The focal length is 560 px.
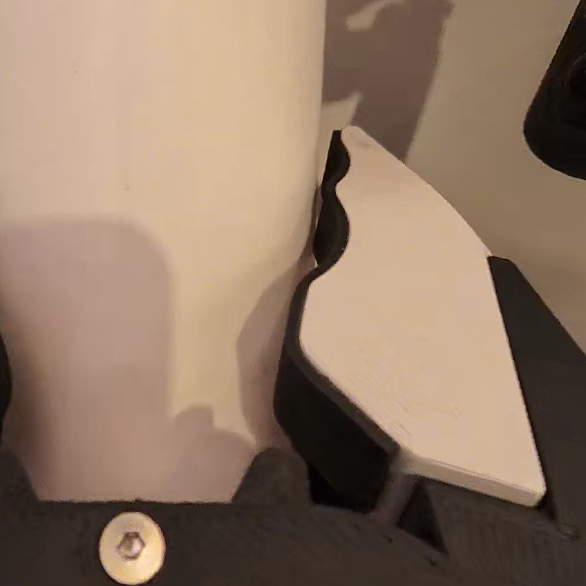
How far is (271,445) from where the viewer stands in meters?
0.117

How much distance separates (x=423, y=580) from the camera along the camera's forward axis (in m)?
0.059

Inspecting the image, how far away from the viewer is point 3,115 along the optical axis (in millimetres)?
79

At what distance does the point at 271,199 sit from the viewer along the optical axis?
0.317ft

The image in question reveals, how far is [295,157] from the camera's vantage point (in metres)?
0.098

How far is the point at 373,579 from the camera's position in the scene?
0.058m

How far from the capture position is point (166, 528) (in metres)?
0.056

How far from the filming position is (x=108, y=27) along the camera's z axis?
0.237 feet

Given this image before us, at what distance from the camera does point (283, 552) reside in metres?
0.058
